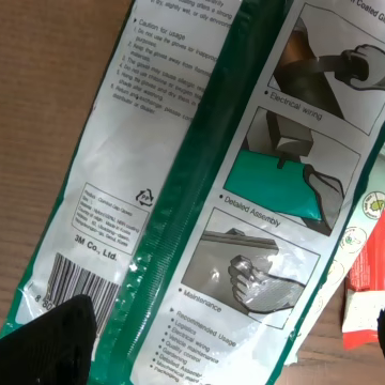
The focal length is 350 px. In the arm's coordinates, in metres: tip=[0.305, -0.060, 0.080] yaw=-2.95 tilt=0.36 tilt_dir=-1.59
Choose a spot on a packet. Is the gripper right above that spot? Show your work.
Packet: pixel (243, 192)
Where the gripper would land: (222, 256)
Offset right in the image ~ 0.009 m
Offset up in the image ~ 0.029 m
Image right, in the arm's axes = (cos(yaw), sin(yaw)) = (cos(-2.95), sin(-2.95)) = (-0.982, -0.190)
Image up, in the arm's axes = (-sin(yaw), cos(yaw)) = (0.190, -0.982)
Move = offset right * image right + offset up * image up = 0.009 * (-0.982, -0.190) + 0.029 * (0.190, -0.982) = (-0.003, -0.030) m
Goal = tip + move = (0.305, -0.060) + (-0.003, -0.030) = (0.302, -0.090) m
Length of the move = sqrt((-0.003)**2 + (-0.030)**2) = 0.030 m
Lined up (within 0.02 m)? 0.030 >= 0.02, so no
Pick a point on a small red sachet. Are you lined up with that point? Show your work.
Small red sachet: pixel (371, 289)
Where the gripper would land: (222, 256)
Offset right in the image ~ 0.080 m
Offset up in the image ~ -0.025 m
Image right, in the arm's axes = (cos(yaw), sin(yaw)) = (cos(-2.95), sin(-2.95)) = (-0.982, -0.190)
Image up, in the arm's axes = (-sin(yaw), cos(yaw)) = (0.190, -0.982)
Move = offset right * image right + offset up * image up = 0.080 * (-0.982, -0.190) + (-0.025) * (0.190, -0.982) = (-0.083, 0.009) m
Goal = tip + move = (0.305, -0.060) + (-0.083, 0.009) = (0.222, -0.051) m
Length of the move = sqrt((-0.083)**2 + 0.009**2) = 0.083 m
Lined up (within 0.02 m)? 0.083 >= 0.02, so no
